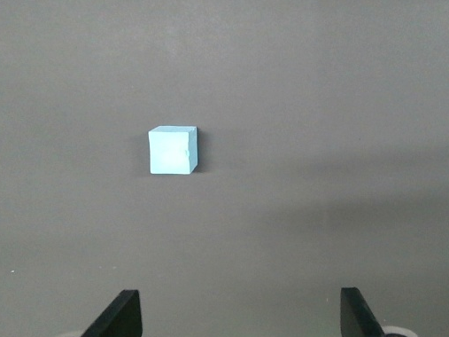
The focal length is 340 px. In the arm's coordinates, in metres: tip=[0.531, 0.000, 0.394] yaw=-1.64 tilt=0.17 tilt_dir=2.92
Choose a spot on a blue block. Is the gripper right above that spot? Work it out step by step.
Blue block: pixel (174, 148)
Where the gripper would land: (263, 155)
Gap right in the image ≈ -0.125 m
Gap up in the image ≈ 0.025 m
Image right, in the arm's axes = (cos(yaw), sin(yaw)) = (cos(-1.64), sin(-1.64)) = (-0.069, -0.998)
Image up, in the arm's axes = (-sin(yaw), cos(yaw)) = (0.998, -0.069)
Move = gap right · image right + gap up · image up = -0.125 · (-0.069, -0.998) + 0.025 · (0.998, -0.069) = (0.034, 0.123) m
Target = tip + move = (0.531, 0.000) + (0.034, 0.123) = (0.565, 0.123) m
Distance to move = √(0.034² + 0.123²) = 0.128 m
Lined up (within 0.02 m)? 0.128 ≥ 0.02, so no
